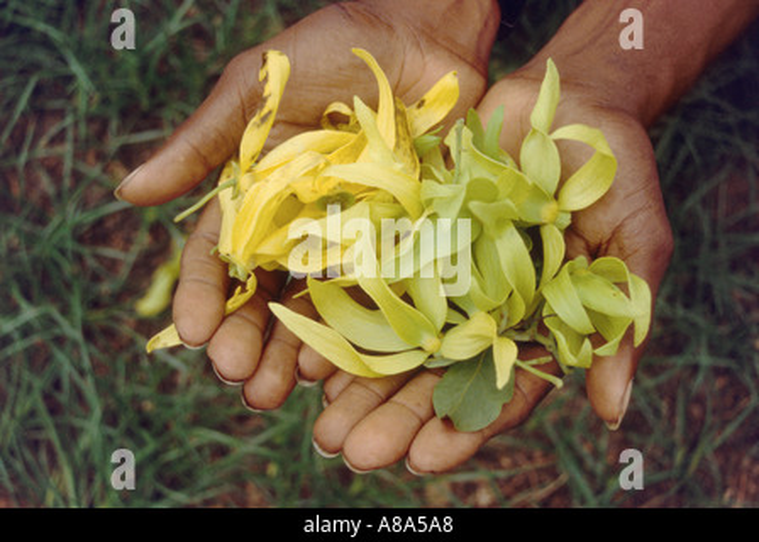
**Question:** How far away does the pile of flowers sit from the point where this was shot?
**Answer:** roughly 0.467 metres

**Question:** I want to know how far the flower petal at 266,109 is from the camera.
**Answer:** roughly 0.493 metres

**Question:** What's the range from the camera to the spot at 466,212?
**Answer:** roughly 0.472 metres

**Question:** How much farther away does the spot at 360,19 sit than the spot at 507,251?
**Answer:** roughly 0.088 metres

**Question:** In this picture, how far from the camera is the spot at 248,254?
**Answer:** roughly 0.489 metres

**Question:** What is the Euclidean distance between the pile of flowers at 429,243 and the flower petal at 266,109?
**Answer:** roughly 0.091 metres

